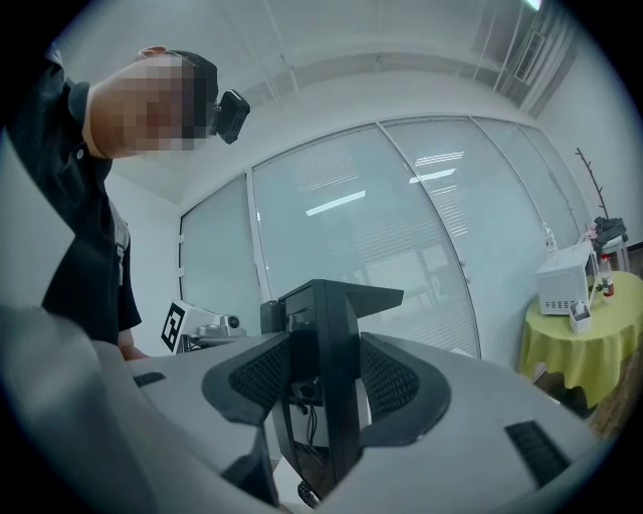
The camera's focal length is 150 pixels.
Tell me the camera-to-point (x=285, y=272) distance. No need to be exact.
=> about 86 centimeters
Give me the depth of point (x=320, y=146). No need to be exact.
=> about 100 centimeters
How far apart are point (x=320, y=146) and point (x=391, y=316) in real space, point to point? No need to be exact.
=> about 124 centimeters
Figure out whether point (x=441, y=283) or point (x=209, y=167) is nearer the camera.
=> point (x=441, y=283)
